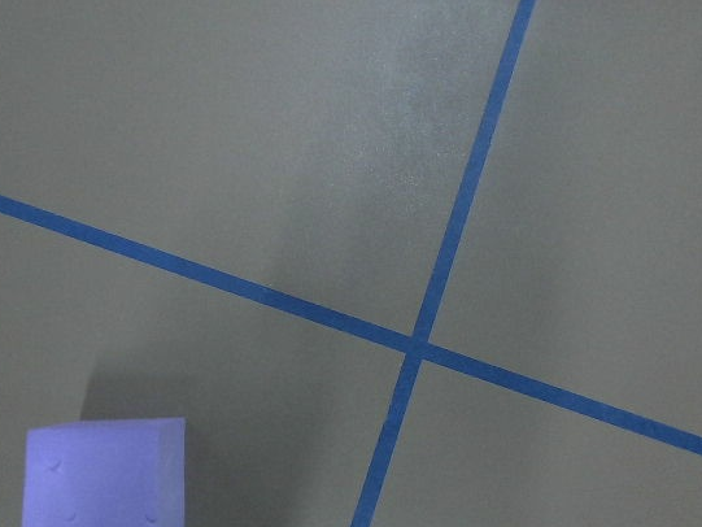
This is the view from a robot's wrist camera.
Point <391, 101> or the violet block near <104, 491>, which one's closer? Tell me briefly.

The violet block near <104, 491>, I think.

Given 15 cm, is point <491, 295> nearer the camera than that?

no

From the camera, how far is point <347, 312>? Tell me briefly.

Close to 35.6 cm.

